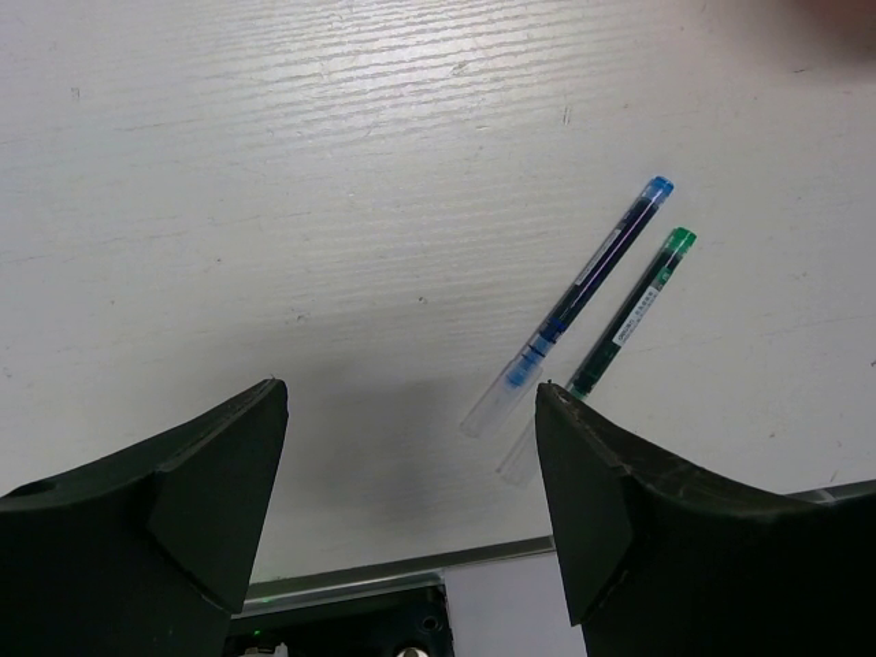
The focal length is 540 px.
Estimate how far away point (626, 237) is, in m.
0.23
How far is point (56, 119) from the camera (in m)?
0.21
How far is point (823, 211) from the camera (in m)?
0.24
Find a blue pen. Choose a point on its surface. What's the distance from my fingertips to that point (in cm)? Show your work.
Where the fingertips would meet: at (408, 394), depth ~ 14.9 cm
Blue pen: at (522, 372), depth ~ 24.8 cm
Forward = object depth - fingertip depth = 24.8 - 14.9 = 9.9 cm
Right of the fingertips ~ 4.9 cm
Down from the fingertips ~ 0.1 cm
Straight-line distance = sqrt(forward**2 + right**2 + down**2) = sqrt(9.9**2 + 4.9**2 + 0.1**2) = 11.0 cm
